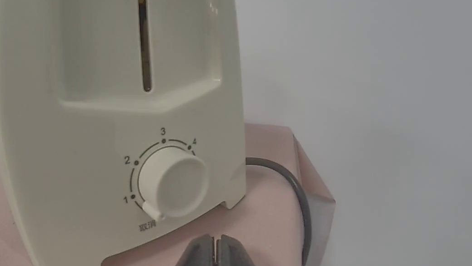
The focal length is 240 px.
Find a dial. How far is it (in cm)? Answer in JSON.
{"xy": [170, 183], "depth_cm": 9.2}
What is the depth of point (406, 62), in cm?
25.9
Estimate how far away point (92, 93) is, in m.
0.08
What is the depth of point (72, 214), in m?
0.08
